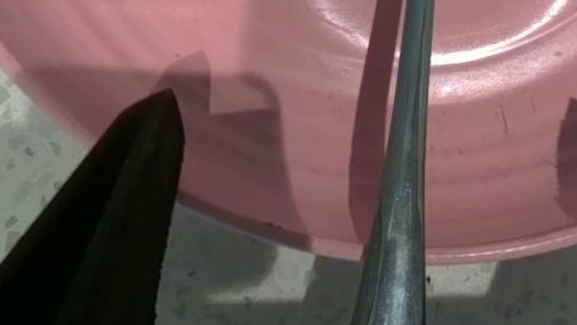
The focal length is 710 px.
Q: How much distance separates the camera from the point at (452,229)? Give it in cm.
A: 13.5 centimetres
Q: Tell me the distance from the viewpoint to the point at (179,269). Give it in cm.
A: 15.4 centimetres
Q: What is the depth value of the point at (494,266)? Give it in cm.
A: 15.1 centimetres
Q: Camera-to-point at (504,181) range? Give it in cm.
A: 14.0 centimetres
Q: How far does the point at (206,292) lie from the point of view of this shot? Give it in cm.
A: 15.4 centimetres
